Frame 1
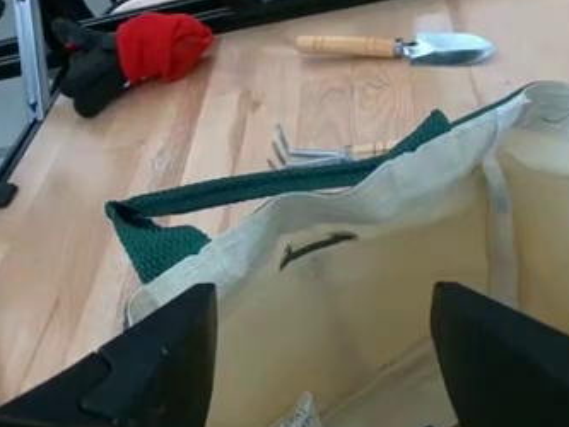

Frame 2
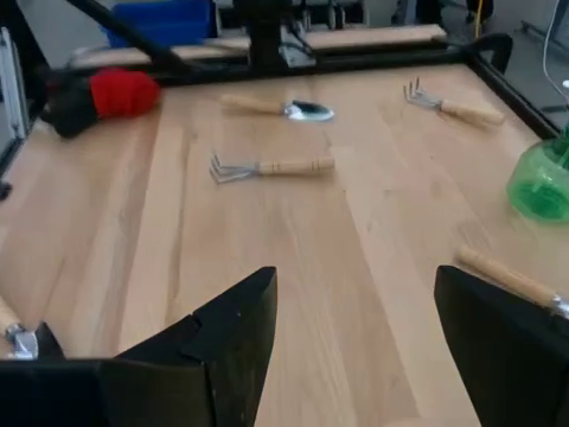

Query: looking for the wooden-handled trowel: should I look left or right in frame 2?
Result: left
